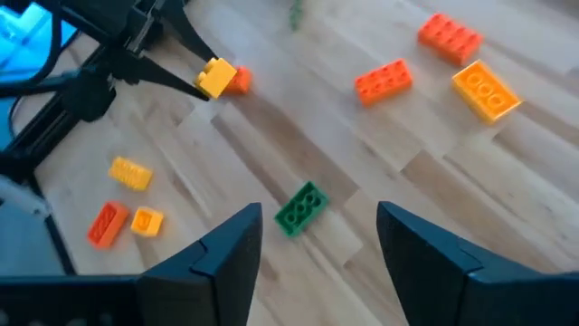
camera-to-green block at (x=300, y=208) distance: 0.351 metres
the surface at (x=407, y=108) farther than the surface at (x=496, y=223) by: 0.054 metres
the surface at (x=452, y=215) depth: 0.315 metres
the surface at (x=208, y=174) distance from viewpoint: 0.419 metres
measured depth of the surface at (x=41, y=237): 0.495 metres
